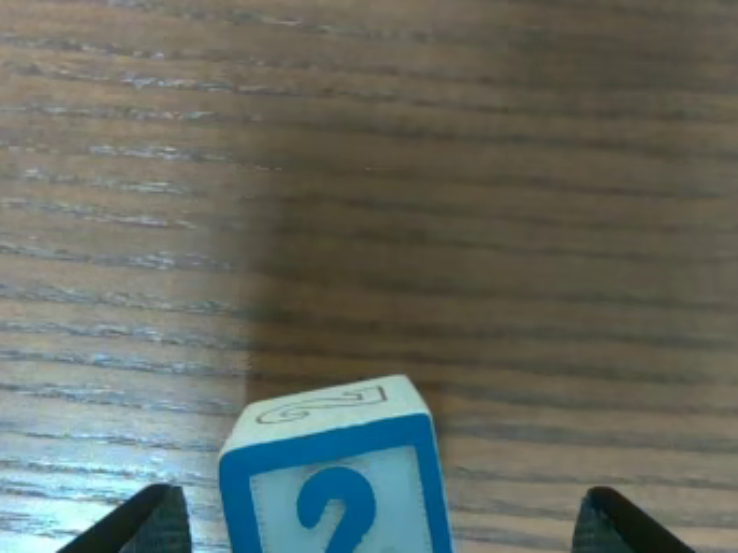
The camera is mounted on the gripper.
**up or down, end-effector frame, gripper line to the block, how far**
Up by 0.009m.

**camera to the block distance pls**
0.088m.

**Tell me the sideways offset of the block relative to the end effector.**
Left by 0.004m.

